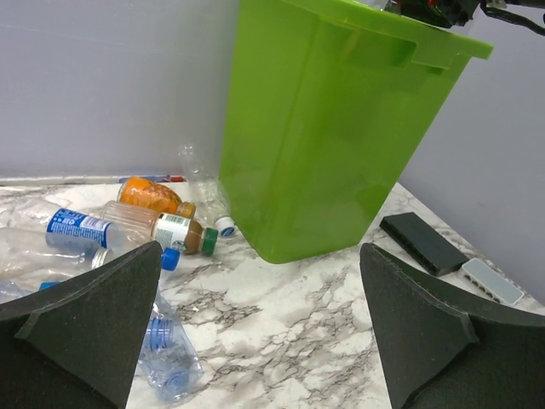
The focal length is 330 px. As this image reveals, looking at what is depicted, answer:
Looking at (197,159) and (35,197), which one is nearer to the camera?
(35,197)

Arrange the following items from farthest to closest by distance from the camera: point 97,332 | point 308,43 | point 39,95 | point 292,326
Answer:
point 39,95 > point 292,326 > point 308,43 > point 97,332

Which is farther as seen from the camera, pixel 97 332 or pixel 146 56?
pixel 146 56

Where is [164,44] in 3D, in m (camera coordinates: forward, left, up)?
(0.544, 0.182, 0.269)

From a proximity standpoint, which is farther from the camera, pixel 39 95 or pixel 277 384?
pixel 39 95

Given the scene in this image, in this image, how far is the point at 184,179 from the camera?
690 mm

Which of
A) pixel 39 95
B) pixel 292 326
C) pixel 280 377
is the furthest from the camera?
pixel 39 95

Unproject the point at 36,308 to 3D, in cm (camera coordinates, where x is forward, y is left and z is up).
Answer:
(7.8, 5.6, -2.4)

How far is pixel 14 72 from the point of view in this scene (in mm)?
486

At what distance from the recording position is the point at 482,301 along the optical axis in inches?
3.30

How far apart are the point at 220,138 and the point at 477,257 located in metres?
0.612

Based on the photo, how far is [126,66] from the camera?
21.31 inches

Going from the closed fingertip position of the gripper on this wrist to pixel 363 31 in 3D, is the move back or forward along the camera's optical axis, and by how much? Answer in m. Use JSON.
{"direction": "forward", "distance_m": 0.187}

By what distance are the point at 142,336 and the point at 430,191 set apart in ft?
2.934

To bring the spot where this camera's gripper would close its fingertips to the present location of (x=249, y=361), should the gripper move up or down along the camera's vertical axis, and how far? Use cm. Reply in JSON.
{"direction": "down", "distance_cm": 16.7}

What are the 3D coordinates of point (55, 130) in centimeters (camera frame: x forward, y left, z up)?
(55.5, 36.9, 13.1)

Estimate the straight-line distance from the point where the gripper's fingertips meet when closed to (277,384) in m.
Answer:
0.305

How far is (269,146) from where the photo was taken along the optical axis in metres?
0.472

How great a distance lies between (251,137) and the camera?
20.21 inches

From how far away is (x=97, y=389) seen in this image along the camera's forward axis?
3.77 inches

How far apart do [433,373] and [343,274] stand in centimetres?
50.1

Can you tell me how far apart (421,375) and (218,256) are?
0.463 metres

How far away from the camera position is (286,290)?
51.1 centimetres

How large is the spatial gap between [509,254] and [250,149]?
0.615m

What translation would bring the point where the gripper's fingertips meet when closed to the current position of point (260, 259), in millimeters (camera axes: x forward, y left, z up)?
(403, 18, -65)

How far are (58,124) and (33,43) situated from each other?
124 millimetres

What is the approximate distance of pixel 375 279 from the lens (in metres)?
0.127
